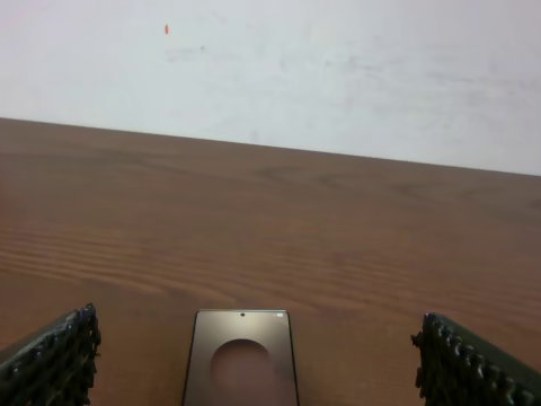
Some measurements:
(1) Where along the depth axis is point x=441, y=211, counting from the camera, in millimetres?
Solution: 479
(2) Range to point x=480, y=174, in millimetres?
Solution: 593
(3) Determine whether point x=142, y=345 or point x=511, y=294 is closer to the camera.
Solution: point x=142, y=345
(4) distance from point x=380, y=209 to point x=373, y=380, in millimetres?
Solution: 247
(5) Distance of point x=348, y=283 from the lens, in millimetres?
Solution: 350
